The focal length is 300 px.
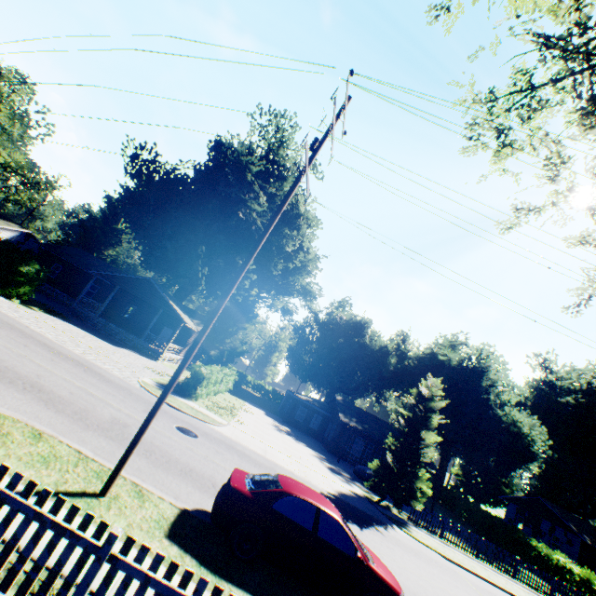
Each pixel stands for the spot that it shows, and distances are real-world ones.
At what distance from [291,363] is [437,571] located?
4739 cm

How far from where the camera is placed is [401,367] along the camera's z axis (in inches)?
1764

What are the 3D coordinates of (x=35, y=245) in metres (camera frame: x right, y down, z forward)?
(-37.74, -7.58, 42.91)

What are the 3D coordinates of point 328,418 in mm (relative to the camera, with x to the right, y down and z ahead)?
(3675, 14645, 36188)

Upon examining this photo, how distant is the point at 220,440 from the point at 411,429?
13.0 meters

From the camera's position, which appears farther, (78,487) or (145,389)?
(145,389)

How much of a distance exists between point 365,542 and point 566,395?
70.1m

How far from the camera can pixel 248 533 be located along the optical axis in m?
6.50

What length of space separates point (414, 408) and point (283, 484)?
16.3 m

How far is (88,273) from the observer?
34.8 m

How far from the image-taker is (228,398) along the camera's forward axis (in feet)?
100

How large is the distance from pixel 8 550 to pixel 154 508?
3491mm

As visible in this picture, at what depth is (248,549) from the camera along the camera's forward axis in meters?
6.32

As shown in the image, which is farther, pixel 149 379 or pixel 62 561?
pixel 149 379

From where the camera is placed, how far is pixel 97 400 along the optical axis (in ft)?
35.8

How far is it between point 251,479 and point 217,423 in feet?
34.3

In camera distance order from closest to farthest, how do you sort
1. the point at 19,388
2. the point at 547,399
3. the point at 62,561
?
the point at 62,561, the point at 19,388, the point at 547,399

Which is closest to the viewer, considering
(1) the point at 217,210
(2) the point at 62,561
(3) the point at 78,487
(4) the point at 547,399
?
(2) the point at 62,561

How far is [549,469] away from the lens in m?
62.8

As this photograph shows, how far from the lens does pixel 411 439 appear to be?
20.6m

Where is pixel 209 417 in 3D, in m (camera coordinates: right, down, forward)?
(-5.11, 6.95, 17.30)

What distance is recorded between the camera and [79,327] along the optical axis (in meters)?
24.5
